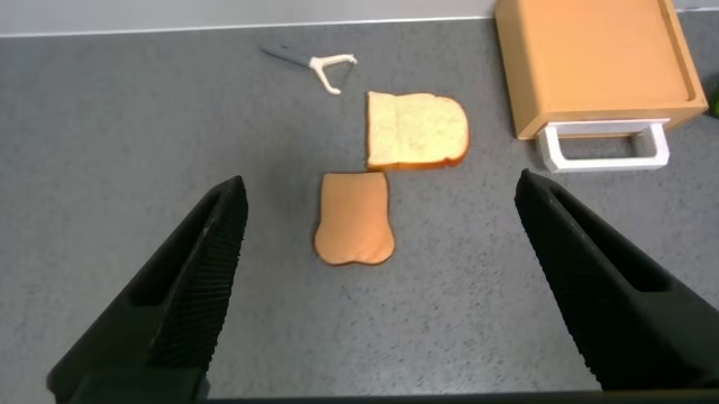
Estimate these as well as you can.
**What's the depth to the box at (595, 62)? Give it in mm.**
approx. 441 millimeters

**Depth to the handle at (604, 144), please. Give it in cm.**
approx. 48.7 centimeters

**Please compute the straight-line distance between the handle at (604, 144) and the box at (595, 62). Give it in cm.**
approx. 11.3 centimeters

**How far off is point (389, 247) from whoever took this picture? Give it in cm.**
approx. 42.8 centimeters

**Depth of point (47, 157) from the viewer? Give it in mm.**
approx. 487 millimeters

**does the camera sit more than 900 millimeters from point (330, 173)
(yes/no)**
no

